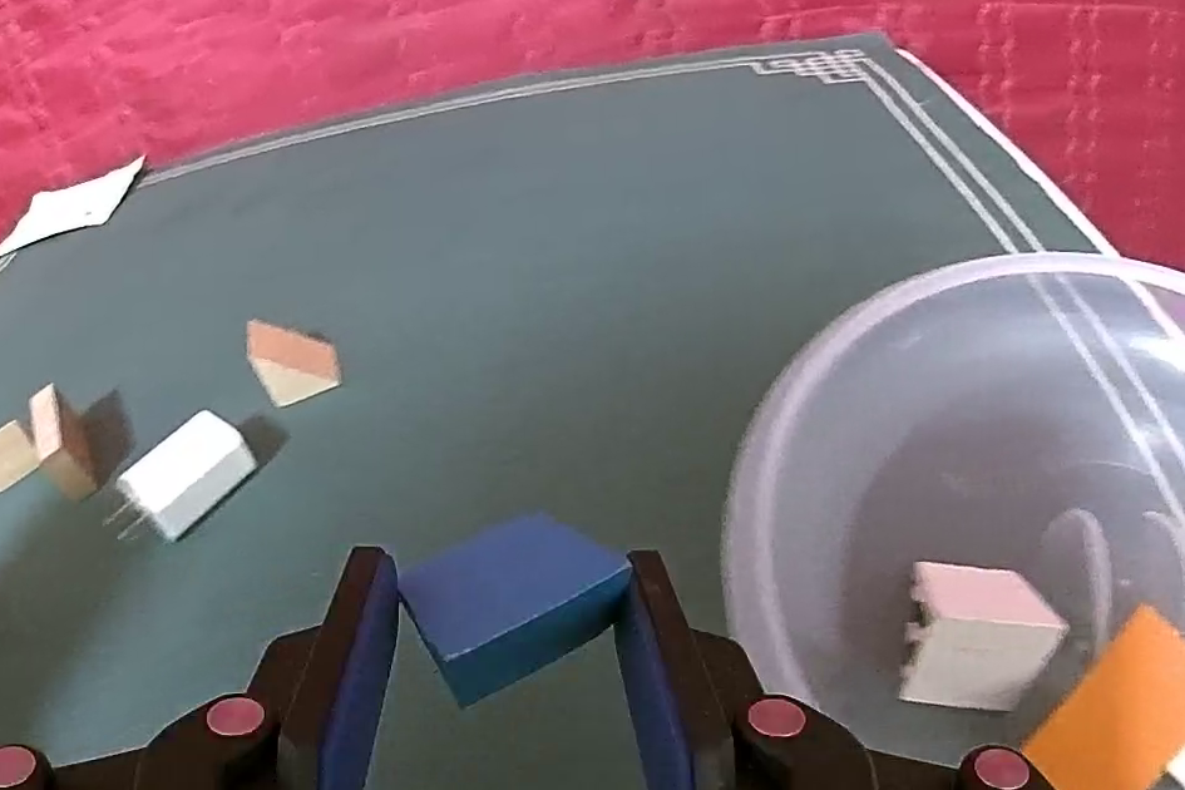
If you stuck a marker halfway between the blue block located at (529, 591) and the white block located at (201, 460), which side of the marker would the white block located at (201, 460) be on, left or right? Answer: left
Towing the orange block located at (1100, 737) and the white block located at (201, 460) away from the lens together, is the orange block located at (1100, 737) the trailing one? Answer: yes
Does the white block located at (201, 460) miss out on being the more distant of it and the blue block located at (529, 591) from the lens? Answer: no
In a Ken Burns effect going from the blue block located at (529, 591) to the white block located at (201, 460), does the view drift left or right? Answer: left
